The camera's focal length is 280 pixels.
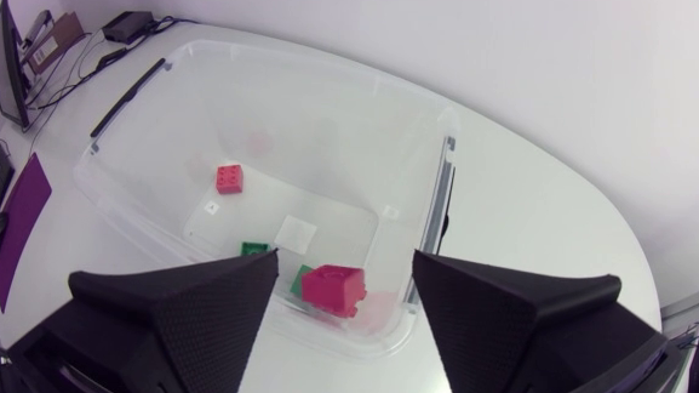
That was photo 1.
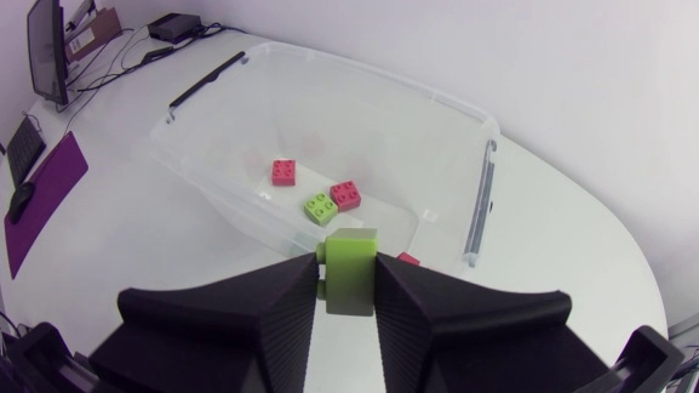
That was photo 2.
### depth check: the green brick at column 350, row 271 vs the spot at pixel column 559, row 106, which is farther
the spot at pixel column 559, row 106

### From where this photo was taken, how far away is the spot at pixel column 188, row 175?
~0.182 meters

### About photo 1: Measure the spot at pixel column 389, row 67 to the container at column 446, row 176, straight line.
~0.383 meters

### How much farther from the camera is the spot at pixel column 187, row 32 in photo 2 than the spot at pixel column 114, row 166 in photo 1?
0.470 meters

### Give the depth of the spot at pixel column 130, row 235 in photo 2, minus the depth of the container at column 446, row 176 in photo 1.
0.134 meters

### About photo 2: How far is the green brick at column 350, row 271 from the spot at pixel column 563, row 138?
~0.551 meters

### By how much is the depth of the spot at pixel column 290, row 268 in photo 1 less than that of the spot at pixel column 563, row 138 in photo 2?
0.116 meters

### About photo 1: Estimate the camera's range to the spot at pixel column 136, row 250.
~0.288 meters

